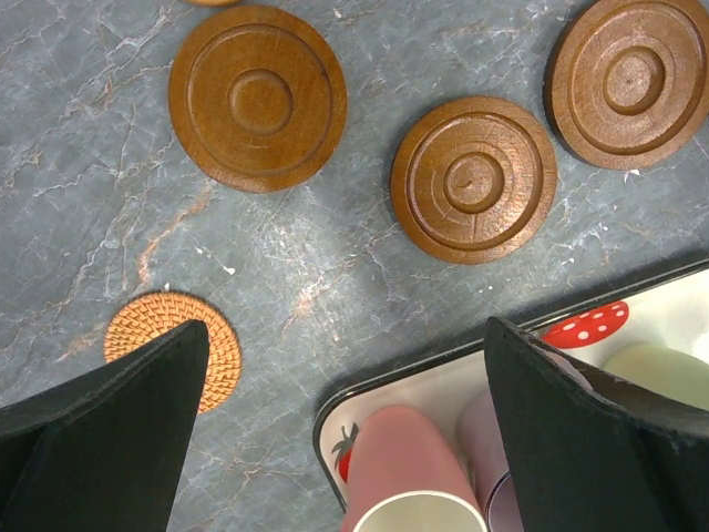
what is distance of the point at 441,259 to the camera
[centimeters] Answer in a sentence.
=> The point at 441,259 appears at a camera distance of 32.8 cm.
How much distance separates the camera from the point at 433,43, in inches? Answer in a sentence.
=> The point at 433,43 is at a depth of 11.7 in.
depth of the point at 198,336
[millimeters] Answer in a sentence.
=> The distance between the lens and the point at 198,336 is 137 mm.
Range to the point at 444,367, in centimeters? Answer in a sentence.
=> Seen from the camera, the point at 444,367 lies at a depth of 34.9 cm.
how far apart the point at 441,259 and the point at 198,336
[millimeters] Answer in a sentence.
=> The estimated distance from the point at 198,336 to the point at 441,259 is 219 mm.
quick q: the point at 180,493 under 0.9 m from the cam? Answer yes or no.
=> Yes
